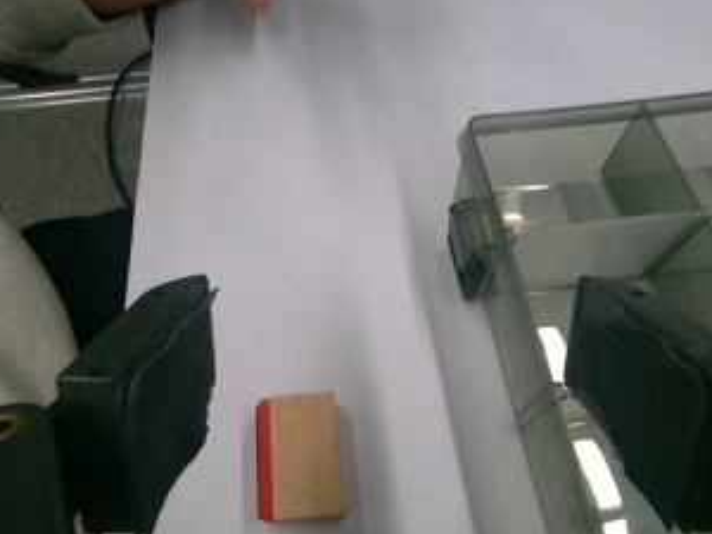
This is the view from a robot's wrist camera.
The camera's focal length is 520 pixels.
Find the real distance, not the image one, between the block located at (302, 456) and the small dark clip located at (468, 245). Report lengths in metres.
0.084 m
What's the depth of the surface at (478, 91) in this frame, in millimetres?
245 mm
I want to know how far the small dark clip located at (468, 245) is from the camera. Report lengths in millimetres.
169 mm
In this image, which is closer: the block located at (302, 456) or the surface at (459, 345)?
the block located at (302, 456)
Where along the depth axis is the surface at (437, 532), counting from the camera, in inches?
6.1 in
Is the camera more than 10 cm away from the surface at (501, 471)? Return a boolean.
true
